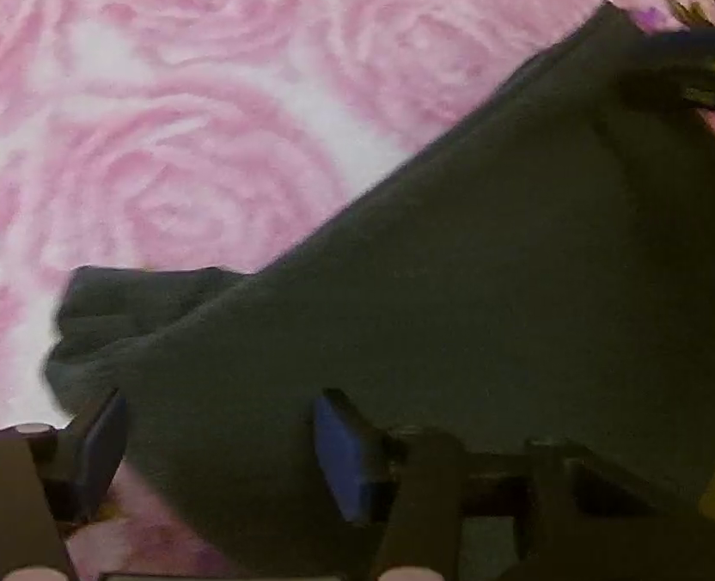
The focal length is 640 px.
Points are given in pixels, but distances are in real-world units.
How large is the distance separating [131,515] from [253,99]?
0.164 metres

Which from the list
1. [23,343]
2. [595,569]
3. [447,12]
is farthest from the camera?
[447,12]

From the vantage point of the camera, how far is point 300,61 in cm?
26.1

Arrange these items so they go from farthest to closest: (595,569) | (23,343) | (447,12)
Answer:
(447,12) → (23,343) → (595,569)

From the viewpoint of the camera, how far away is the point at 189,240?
224 mm

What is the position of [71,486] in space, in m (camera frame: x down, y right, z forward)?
(0.031, -0.043, 0.088)

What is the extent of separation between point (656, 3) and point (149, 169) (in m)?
0.360

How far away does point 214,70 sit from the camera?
24.5cm

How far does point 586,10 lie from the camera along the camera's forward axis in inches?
13.54

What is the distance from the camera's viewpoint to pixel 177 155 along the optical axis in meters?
0.229

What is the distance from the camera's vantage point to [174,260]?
0.722ft

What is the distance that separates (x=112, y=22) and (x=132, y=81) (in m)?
0.034

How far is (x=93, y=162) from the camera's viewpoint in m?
0.220

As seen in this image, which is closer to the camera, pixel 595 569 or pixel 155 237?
pixel 595 569

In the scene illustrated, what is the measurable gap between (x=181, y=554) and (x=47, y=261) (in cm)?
11.1

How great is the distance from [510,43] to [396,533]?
29.0cm

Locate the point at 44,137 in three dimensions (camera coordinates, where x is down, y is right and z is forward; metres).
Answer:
(-0.059, -0.117, 0.218)

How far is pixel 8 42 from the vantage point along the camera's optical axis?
0.740 ft

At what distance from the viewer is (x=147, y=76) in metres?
0.236

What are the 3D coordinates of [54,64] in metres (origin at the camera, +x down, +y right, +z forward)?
(-0.092, -0.120, 0.227)

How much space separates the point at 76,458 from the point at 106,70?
0.189 metres

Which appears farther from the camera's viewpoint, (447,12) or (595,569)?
(447,12)
